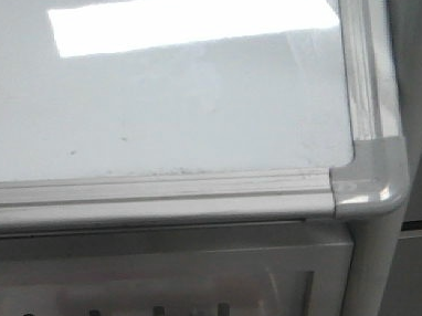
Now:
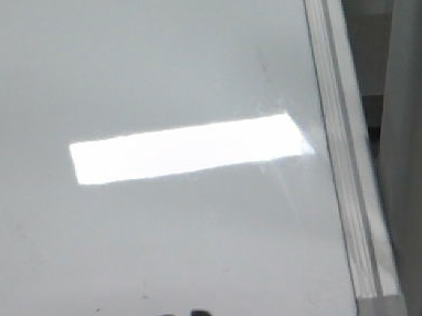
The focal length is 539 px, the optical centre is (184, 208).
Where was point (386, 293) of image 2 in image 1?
[386, 134]
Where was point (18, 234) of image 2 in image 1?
out of view
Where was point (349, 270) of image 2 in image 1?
[348, 111]
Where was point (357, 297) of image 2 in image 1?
[354, 140]
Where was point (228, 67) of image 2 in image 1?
out of view
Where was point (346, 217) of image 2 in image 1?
[349, 51]
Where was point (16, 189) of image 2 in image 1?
out of view
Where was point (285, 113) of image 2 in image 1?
out of view
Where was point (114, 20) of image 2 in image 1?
out of view
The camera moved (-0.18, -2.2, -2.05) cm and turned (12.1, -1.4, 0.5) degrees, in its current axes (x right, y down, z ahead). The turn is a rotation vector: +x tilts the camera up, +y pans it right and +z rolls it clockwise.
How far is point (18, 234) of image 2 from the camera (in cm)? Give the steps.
In image 1: out of view, so can't triangulate
Estimated depth: about 26.8 cm
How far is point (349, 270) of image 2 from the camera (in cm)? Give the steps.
In image 1: (348, 111)
Lens distortion: small
Corrected for the turn = (348, 111) rotated by (-12.1, 1.4, -0.5) degrees = (359, 224)
Parallax in y = 224 - 270 = -46 px
Pixels from centre = 224 - 208 = 16 px
Depth = (focal length * move down - pixels from centre * move ahead) / parallax = (539 * (-2.2) - 16 * (-2.05)) / (-46) = (-1185.8 - (-32.8)) / (-46) = -1153 / (-46) = 25.1 cm
